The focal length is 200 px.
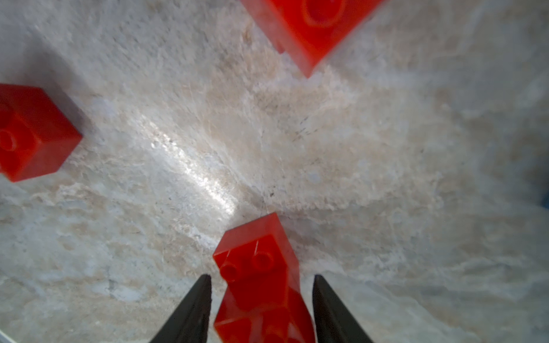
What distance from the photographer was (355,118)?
0.089 meters

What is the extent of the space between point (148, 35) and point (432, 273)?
174 millimetres

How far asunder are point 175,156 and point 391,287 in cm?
13.1

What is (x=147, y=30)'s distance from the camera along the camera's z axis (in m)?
0.087

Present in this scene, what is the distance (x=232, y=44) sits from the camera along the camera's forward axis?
0.282 feet

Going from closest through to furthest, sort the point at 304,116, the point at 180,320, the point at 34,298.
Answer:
1. the point at 180,320
2. the point at 304,116
3. the point at 34,298

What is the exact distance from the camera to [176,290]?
4.80 inches

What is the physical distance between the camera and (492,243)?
98 millimetres

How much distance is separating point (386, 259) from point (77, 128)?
175 mm

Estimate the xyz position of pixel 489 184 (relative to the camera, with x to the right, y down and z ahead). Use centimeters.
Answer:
(9.4, 0.5, 9.1)

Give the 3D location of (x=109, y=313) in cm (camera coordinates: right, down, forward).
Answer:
(-11.6, 9.3, 13.2)

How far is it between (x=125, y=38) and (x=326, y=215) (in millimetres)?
124

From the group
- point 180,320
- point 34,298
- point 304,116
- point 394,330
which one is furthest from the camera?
point 34,298

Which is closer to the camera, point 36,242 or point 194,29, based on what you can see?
point 194,29

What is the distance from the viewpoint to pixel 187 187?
0.341ft

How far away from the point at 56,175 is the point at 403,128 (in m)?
0.185

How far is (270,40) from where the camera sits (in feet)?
0.271

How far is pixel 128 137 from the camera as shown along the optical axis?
0.100 metres

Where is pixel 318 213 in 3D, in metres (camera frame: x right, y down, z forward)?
(0.022, 0.020, 0.101)

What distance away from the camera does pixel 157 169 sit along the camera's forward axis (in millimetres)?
103

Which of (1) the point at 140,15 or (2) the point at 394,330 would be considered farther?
(2) the point at 394,330

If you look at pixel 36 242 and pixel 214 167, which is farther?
pixel 36 242
